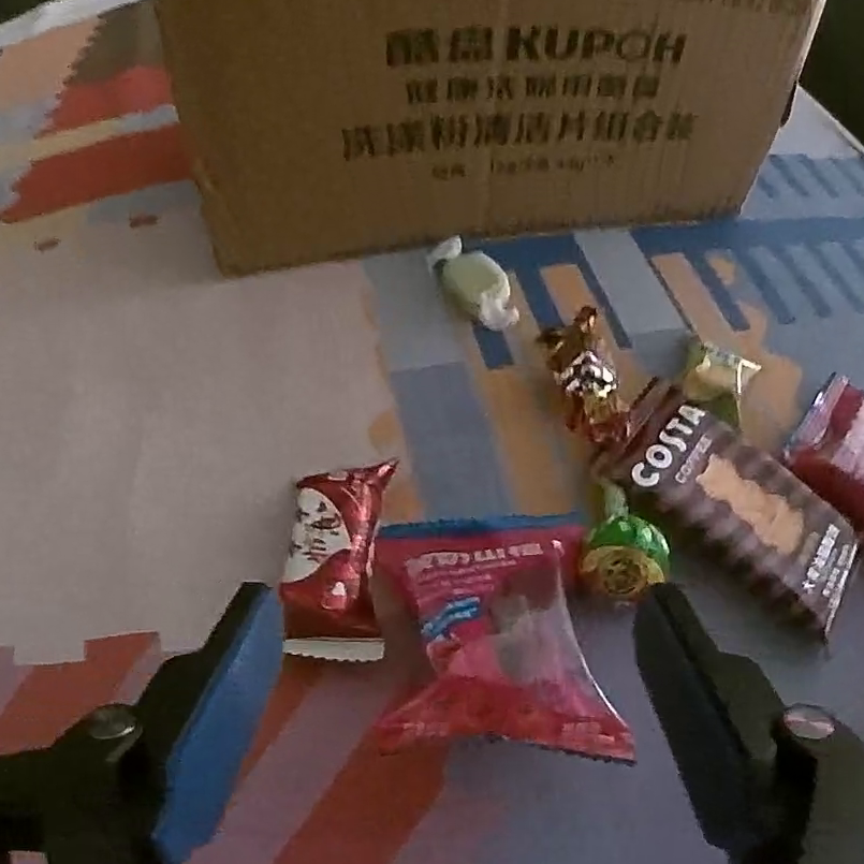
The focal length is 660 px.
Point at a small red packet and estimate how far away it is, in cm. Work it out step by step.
Pixel: (333, 554)
Opposite edges: (286, 554), (373, 560)
Span in the image = sqrt((373 - 286)^2 + (560 - 554)^2) = 87 px
Actual span: about 2.3 cm
Distance = focal length * actual span / span in the image = 660 * 2.3 / 87 = 17.4 cm
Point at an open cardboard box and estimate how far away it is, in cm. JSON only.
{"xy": [467, 49], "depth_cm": 18.2}
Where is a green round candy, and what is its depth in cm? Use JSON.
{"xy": [623, 554], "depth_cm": 16.4}
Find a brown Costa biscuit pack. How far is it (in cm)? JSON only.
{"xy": [735, 516], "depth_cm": 17.9}
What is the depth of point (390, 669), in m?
0.167
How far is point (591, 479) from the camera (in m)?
0.198
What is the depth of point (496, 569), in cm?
15.7
